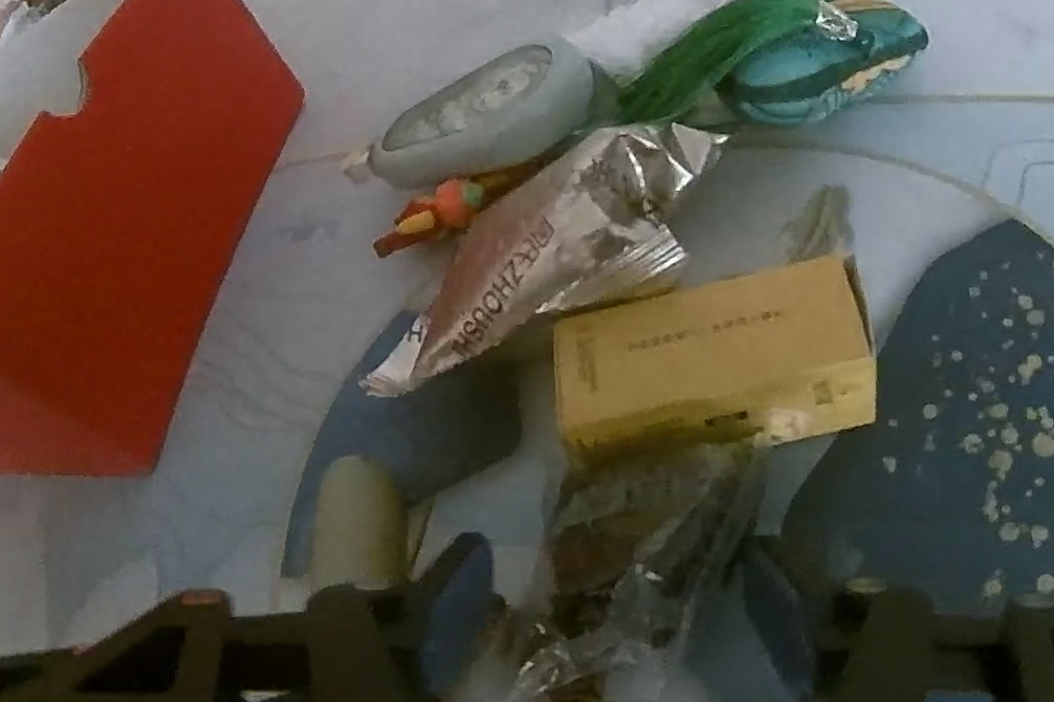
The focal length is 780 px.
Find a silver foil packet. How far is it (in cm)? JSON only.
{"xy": [571, 239], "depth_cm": 17.8}
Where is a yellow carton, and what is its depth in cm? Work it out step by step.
Pixel: (769, 352)
Opposite edges: (556, 405), (870, 335)
Size in the image = √((870 − 556)² + (405 − 335)²) = 322 px
Physical size ≈ 7.0 cm
Depth = focal length × physical size ÷ size in the image = 780 × 7.0 ÷ 322 = 17.0 cm
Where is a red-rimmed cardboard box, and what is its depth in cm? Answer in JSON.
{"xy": [47, 352], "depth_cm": 20.1}
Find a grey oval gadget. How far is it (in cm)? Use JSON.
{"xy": [530, 97], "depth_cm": 22.2}
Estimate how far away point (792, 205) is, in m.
0.223
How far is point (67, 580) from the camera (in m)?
0.230
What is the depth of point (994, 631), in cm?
8.2
